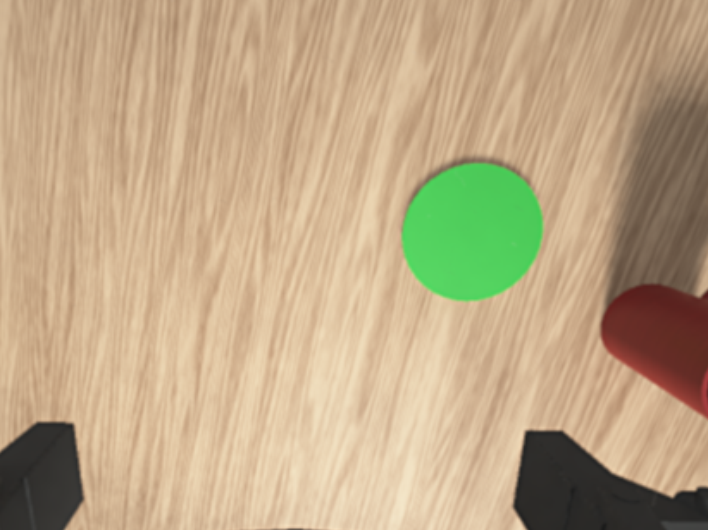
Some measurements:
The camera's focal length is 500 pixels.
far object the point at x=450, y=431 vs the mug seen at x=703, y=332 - The point at x=450, y=431
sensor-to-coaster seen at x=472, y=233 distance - 391 millimeters
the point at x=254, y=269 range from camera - 391 millimeters
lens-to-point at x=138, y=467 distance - 418 millimeters
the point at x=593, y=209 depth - 397 millimeters
